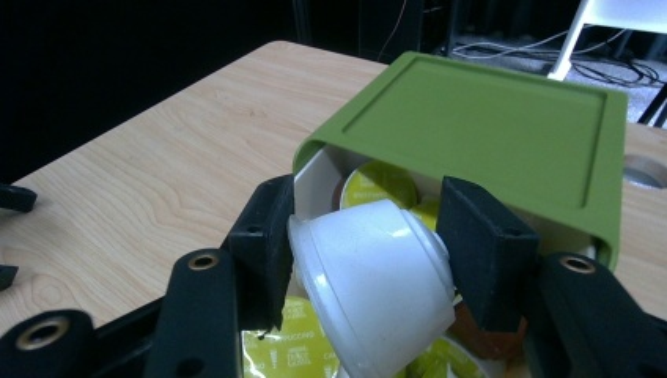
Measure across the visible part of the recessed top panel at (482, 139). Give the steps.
Physical size ≈ 13.8 cm
Opposite edges: (351, 99), (621, 182)
Apparent size = √((621 − 351)² + (182 − 99)²) = 282 px
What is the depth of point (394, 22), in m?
1.421
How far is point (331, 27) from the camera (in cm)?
149.3
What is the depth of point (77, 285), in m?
0.278
